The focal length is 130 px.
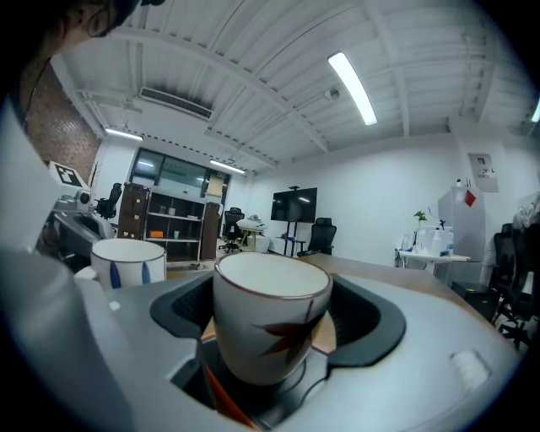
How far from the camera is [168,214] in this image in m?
1.360

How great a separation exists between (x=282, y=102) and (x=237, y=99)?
33.15 inches

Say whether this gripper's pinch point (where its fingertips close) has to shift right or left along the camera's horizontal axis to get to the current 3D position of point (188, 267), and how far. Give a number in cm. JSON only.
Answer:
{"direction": "left", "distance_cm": 130.0}

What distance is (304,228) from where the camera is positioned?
2.790 m

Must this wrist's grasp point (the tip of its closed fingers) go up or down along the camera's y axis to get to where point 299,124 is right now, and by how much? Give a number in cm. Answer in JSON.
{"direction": "up", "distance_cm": 168.5}

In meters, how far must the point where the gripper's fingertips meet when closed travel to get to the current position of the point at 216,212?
1.975

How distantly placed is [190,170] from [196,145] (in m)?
1.027

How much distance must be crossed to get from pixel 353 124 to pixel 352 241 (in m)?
2.255

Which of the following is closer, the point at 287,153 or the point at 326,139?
the point at 326,139

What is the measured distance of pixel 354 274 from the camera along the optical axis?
37.1cm

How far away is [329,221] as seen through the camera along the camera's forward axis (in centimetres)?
232.5

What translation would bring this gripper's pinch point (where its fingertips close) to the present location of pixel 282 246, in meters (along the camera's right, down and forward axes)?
(0.266, 0.846, 3.203)

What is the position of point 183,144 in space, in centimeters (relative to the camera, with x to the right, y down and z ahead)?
(-292.7, -225.3, 338.3)

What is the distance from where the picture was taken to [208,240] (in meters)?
1.805

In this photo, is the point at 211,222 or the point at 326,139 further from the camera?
the point at 326,139

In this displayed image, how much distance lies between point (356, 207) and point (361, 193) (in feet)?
0.905

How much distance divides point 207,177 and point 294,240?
12.908 ft

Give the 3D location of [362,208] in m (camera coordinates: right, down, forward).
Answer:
(1.648, -0.078, 2.048)

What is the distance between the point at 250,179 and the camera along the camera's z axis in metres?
4.972

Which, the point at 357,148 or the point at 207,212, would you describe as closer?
the point at 207,212

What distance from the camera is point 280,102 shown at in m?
1.703

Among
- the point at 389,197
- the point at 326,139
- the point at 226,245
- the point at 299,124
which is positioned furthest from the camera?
the point at 226,245

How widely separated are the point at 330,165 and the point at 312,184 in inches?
23.71

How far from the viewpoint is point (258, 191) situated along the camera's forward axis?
15.379ft

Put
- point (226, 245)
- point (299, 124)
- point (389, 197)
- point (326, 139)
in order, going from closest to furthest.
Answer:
1. point (389, 197)
2. point (299, 124)
3. point (326, 139)
4. point (226, 245)

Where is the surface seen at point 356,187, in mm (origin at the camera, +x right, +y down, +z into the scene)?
(1628, -492, 2182)

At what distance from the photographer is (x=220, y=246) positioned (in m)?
3.335
